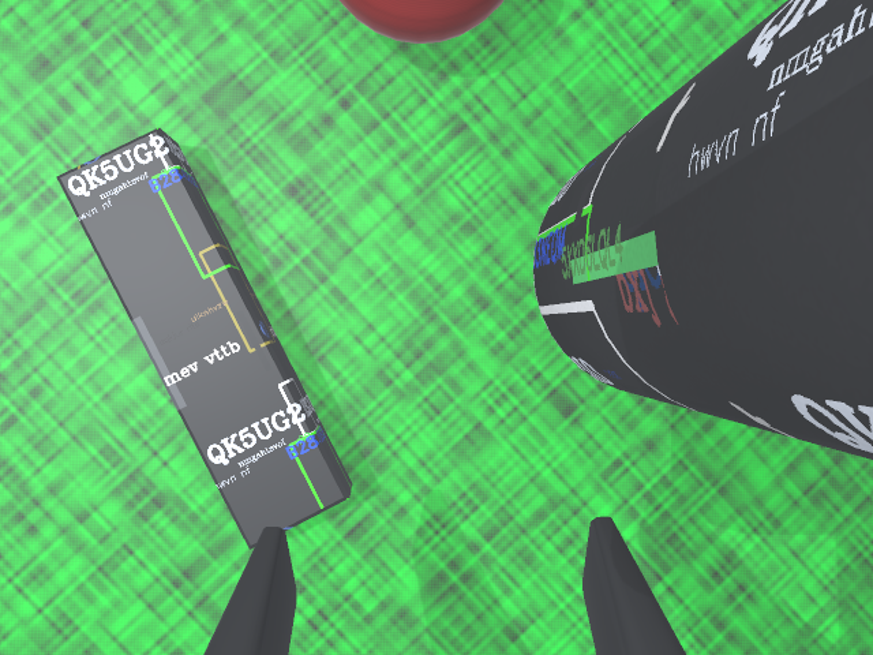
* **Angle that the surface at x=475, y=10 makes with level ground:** 79 deg
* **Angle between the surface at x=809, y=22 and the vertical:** 0 deg
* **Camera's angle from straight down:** 4 deg
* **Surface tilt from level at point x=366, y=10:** 82 deg
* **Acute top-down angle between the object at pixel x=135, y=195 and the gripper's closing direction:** 65 deg
